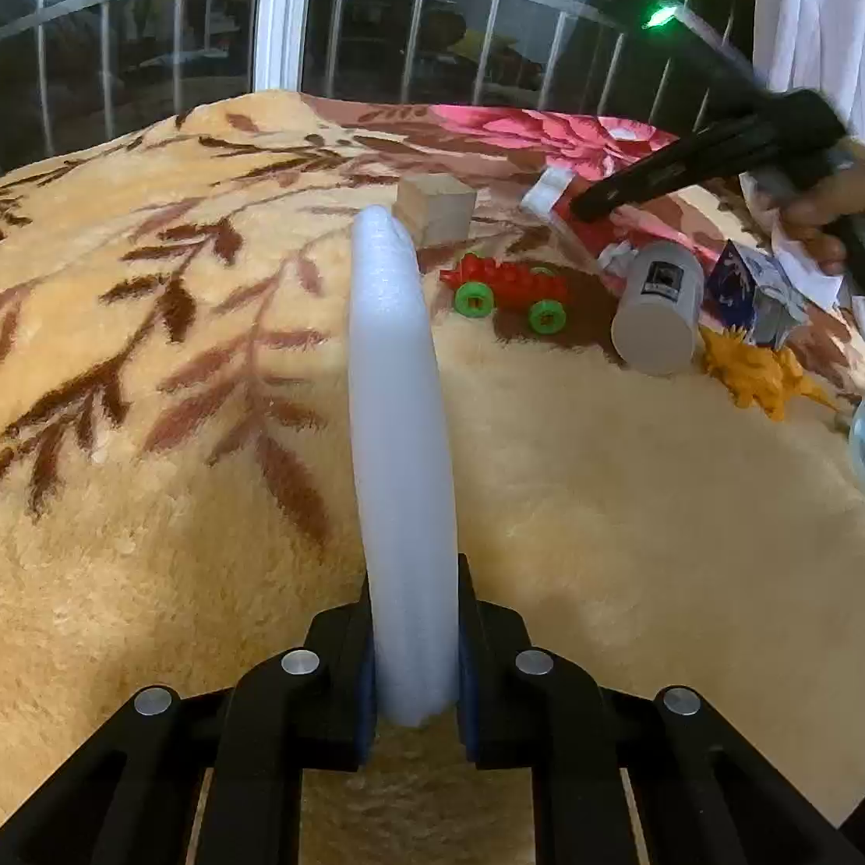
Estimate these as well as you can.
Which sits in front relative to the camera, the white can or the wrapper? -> the white can
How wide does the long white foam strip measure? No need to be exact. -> around 2 cm
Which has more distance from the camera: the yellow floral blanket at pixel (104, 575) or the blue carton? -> the blue carton
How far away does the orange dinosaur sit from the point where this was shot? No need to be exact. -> around 23 cm
